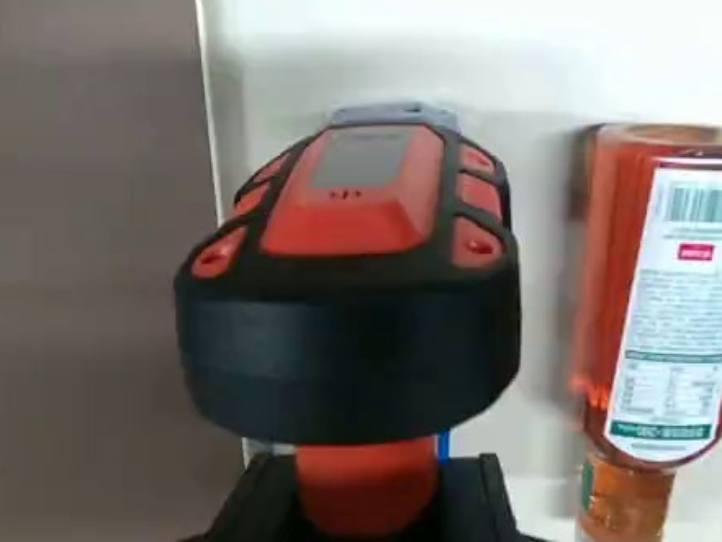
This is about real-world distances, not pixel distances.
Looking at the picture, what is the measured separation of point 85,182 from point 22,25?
69 mm

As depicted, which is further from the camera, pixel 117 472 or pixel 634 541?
pixel 117 472

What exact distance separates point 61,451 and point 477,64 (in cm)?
29.9

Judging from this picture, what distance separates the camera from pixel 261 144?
0.283 m

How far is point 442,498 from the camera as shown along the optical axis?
121 millimetres

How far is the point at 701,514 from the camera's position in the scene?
0.316 metres

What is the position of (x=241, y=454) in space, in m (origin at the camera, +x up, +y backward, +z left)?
(-0.099, -0.344, 0.064)

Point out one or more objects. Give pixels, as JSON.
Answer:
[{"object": "barcode scanner", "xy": [354, 198]}]

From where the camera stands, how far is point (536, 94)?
0.846 ft

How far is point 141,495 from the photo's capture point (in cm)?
36.3

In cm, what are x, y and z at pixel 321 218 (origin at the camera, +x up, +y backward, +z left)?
(0.8, -10.4, 0.6)

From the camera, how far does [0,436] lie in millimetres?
362

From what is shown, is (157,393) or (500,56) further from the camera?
(157,393)

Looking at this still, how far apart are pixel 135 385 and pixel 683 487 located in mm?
290

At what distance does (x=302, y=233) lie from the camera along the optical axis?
4.05 inches

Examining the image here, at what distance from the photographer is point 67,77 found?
286 mm

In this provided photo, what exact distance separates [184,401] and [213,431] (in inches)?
0.88

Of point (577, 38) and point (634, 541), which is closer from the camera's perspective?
point (577, 38)
